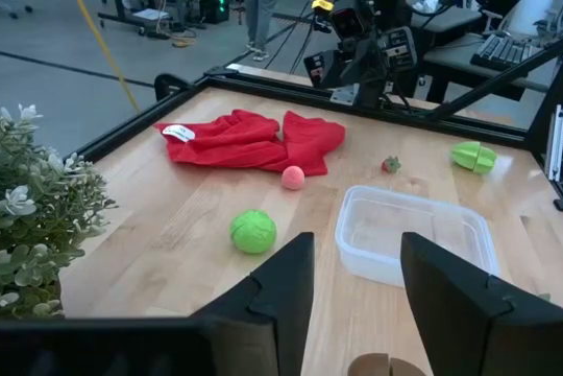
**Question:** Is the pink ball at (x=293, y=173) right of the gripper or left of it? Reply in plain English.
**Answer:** Measured against the claw, the pink ball at (x=293, y=173) lies left.

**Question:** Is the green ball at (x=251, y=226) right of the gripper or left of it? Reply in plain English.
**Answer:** Measured against the claw, the green ball at (x=251, y=226) lies left.

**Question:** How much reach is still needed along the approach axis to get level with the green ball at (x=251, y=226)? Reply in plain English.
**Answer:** In the gripper's forward direction, the gap from the tips to the green ball at (x=251, y=226) measures 9.4 inches.

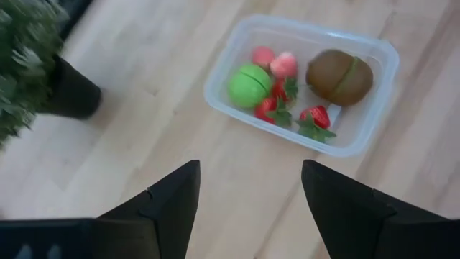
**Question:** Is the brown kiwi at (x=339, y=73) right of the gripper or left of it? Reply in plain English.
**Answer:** Measured against the claw, the brown kiwi at (x=339, y=73) lies right.

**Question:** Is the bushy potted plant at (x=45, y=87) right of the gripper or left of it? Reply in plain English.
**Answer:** Measured against the claw, the bushy potted plant at (x=45, y=87) lies left.

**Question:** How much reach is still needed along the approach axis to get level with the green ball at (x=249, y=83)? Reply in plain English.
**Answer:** In the gripper's forward direction, the gap from the tips to the green ball at (x=249, y=83) measures 6.5 inches.

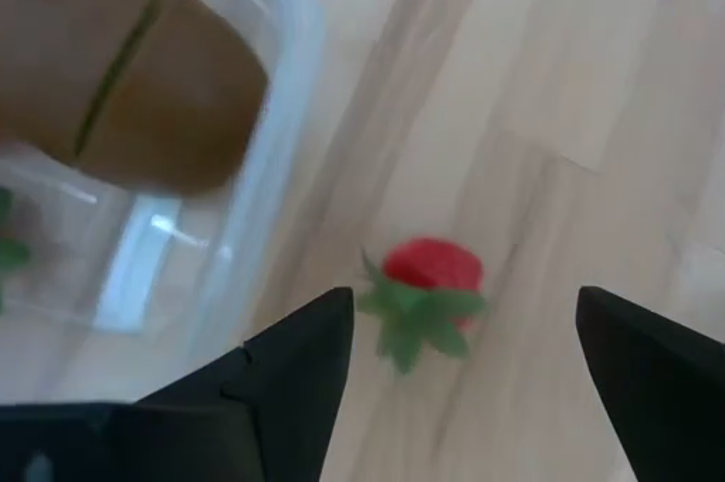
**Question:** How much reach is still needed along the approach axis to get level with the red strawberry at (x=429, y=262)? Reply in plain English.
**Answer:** In the gripper's forward direction, the gap from the tips to the red strawberry at (x=429, y=262) measures 1.6 inches.

